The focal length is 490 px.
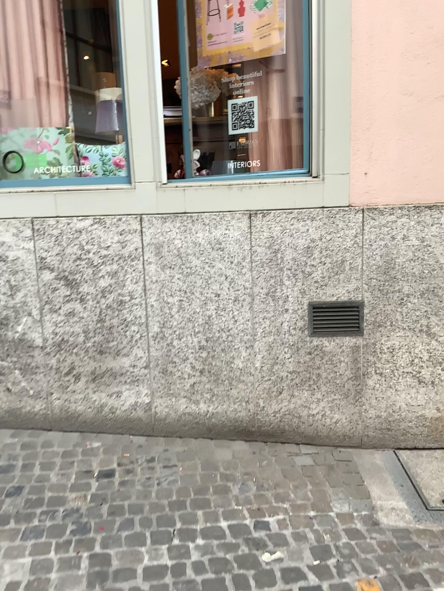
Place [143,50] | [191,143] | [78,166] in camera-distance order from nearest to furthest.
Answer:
[143,50] < [78,166] < [191,143]

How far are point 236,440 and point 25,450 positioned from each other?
3.94 ft

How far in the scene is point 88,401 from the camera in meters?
2.99

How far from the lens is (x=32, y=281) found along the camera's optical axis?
2.90 m

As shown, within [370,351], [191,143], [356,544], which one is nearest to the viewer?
[356,544]

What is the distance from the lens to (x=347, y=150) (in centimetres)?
271

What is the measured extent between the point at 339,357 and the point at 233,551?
1264mm

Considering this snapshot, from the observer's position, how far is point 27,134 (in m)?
3.06

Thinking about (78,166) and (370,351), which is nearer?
(370,351)

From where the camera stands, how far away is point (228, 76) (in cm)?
334

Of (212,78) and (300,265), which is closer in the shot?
(300,265)

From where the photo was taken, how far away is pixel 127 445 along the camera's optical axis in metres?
2.85

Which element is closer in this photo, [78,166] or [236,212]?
[236,212]

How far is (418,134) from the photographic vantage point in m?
2.67

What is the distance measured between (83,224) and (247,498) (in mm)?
1726

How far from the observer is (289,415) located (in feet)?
9.68

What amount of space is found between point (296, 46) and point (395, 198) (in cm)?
119

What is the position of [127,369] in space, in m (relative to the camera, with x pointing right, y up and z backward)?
(-0.56, -0.48, -2.95)

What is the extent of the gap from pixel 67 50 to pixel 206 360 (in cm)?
215

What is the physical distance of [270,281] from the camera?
2.83m

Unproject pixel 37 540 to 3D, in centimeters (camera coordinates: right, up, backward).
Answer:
(-77, -105, -205)

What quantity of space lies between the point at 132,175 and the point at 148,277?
61 cm

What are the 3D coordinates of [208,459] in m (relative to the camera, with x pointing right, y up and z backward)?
(-0.07, -0.95, -2.73)
